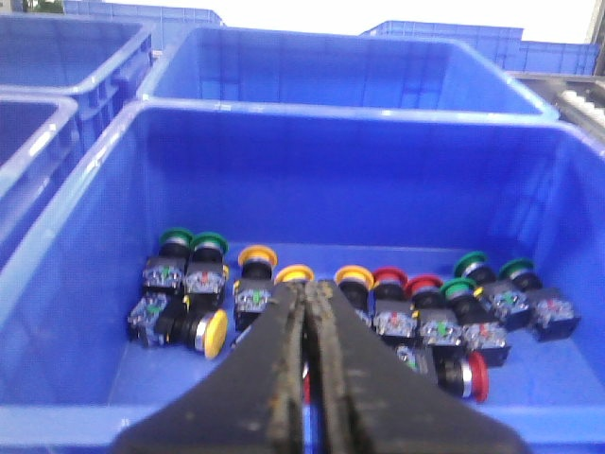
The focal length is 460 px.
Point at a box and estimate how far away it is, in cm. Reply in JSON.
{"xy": [259, 66], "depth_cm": 71.2}
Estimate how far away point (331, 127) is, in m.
0.44
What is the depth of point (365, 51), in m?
0.72
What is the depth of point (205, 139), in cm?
43.7
